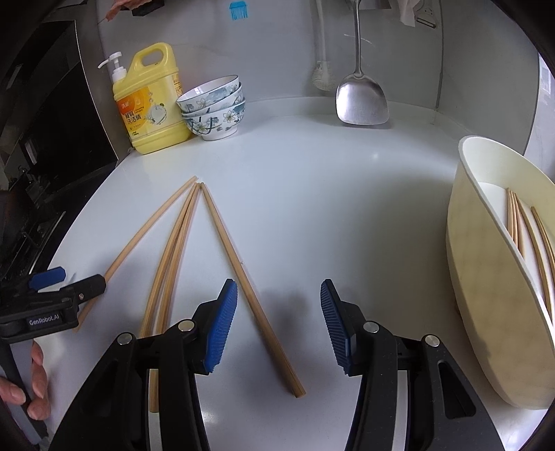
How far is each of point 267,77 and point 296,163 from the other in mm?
240

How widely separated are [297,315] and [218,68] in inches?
17.50

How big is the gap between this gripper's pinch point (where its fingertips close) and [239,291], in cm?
3.6

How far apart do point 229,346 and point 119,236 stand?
0.197 m

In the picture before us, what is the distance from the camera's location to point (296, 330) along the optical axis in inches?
4.98

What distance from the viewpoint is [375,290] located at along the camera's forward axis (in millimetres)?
137

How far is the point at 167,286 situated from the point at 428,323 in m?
0.199

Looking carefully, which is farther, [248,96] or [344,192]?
[248,96]

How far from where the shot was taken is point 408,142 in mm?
286

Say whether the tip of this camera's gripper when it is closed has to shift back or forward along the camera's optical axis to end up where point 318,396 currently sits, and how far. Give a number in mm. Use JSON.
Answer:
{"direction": "back", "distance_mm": 32}

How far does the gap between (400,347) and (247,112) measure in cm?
45.0

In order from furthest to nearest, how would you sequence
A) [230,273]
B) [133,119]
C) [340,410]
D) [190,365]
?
[133,119], [230,273], [340,410], [190,365]

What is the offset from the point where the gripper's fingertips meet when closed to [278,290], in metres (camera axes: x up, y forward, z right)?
(-0.001, 0.018, -0.001)

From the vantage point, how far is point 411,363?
6.1 cm

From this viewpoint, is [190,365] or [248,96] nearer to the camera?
[190,365]

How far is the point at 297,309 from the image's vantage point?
0.136 meters

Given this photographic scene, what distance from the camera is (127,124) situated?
30.4 cm

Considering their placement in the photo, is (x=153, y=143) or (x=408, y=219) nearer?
(x=408, y=219)

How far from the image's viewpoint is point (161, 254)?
18.0 cm

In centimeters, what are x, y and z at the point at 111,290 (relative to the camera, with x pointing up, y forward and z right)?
(-5.3, 15.6, -16.3)

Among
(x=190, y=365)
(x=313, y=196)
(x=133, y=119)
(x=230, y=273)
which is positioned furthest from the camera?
(x=133, y=119)

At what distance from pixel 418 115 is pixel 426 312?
0.454 meters

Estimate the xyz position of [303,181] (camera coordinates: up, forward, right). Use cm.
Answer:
(6.0, 22.8, 2.7)

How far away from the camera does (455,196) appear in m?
0.120

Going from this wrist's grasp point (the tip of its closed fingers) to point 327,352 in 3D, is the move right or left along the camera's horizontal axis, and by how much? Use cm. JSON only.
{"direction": "right", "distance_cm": 2.9}

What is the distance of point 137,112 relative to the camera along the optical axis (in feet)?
0.947

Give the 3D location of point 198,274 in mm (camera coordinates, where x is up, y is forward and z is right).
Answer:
(-31, 162, -65)
